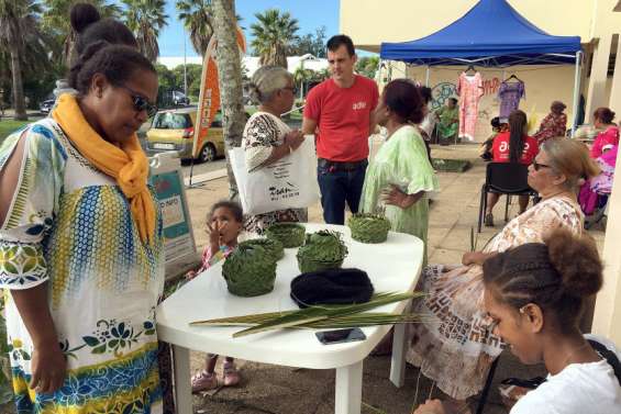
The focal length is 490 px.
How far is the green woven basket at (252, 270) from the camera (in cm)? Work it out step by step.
Endpoints: (221, 270), (276, 270)
Actual span: about 21.2 cm
Span in pixels = 276 - 221 = 55 px
Distance from the camera = focal length * actual span / span in pixels = 490 * 21.2 / 55 = 188.9 cm
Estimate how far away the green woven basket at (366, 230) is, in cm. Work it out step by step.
Endpoints: (348, 226), (390, 226)
Actual span: about 22.1 cm
Span in pixels = 390 - 348 = 42 px
Distance from the camera = focal length * actual span / span in pixels = 490 * 22.1 / 42 = 257.8 cm
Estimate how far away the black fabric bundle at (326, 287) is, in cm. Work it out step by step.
Endpoints: (290, 290), (372, 284)
Actual span: about 31.4 cm
Span in pixels = sqrt((372 - 290)^2 + (290 - 284)^2) = 82 px
Distance from the camera = focal length * actual span / span in pixels = 490 * 31.4 / 82 = 187.6 cm
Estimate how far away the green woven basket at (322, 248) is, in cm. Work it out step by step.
Endpoints: (296, 252), (348, 252)
Actual span: about 21.9 cm
Span in pixels = 348 - 296 = 52 px
Distance from the camera = focal length * actual span / span in pixels = 490 * 21.9 / 52 = 206.4 cm
